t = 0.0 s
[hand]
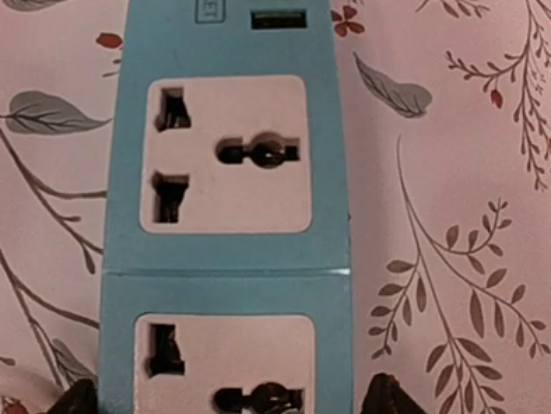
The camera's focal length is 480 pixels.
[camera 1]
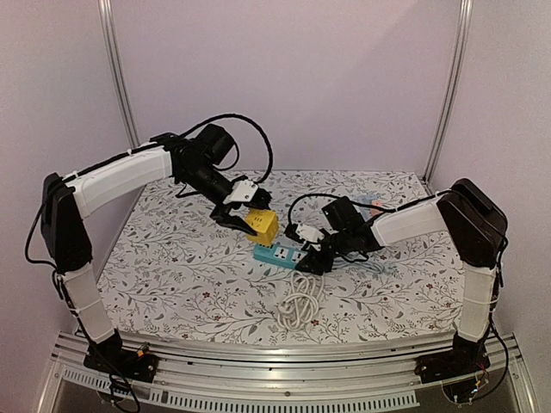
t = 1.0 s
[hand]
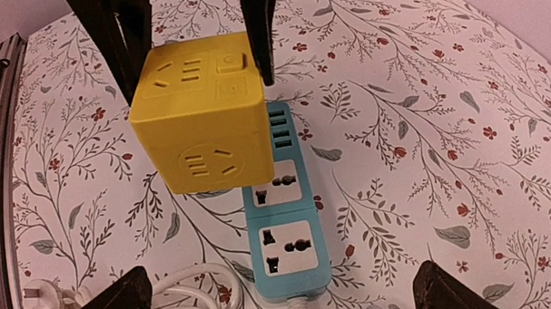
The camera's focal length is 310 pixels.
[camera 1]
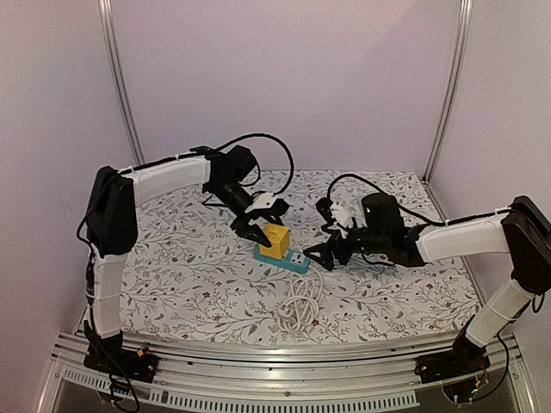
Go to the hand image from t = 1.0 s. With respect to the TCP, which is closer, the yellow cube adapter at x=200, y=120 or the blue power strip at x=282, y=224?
The yellow cube adapter
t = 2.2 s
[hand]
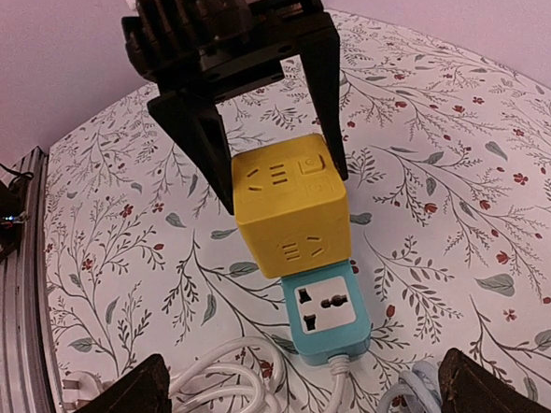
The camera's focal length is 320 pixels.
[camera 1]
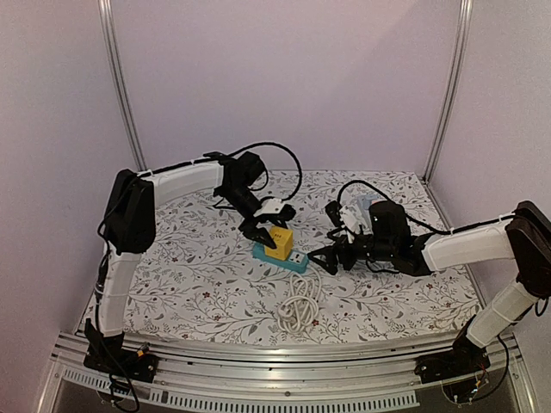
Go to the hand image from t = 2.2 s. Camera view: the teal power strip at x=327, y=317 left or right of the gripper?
Right
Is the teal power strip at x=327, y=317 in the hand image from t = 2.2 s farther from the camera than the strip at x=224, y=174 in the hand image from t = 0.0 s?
Yes
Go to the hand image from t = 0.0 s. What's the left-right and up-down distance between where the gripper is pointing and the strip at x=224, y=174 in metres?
Left 0.00 m and up 0.04 m
